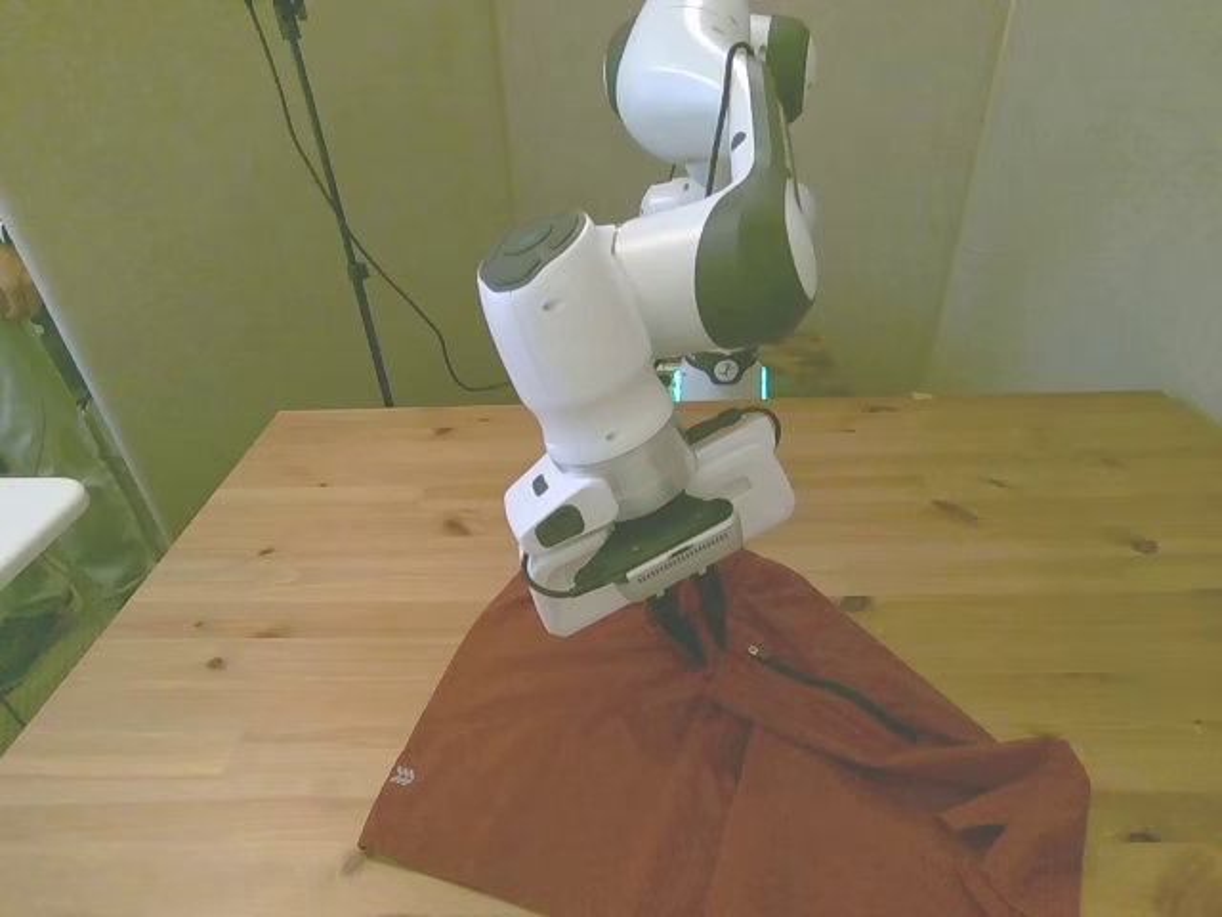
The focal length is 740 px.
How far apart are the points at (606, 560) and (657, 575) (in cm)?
4.3
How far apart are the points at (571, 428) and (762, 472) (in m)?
0.149
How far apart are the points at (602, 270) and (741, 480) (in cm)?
18.4
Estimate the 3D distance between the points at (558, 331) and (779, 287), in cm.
13.6
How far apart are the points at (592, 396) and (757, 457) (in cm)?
14.1
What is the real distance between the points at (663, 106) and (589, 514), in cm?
33.4
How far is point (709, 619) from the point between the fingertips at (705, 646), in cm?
3.8
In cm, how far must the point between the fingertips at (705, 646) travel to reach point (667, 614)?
6.2
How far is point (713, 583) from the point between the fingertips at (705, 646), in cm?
7.0
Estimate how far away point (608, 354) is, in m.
0.423
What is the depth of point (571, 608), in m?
0.522
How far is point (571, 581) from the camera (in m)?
0.513
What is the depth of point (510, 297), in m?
0.409
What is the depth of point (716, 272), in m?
0.439
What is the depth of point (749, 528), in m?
0.534
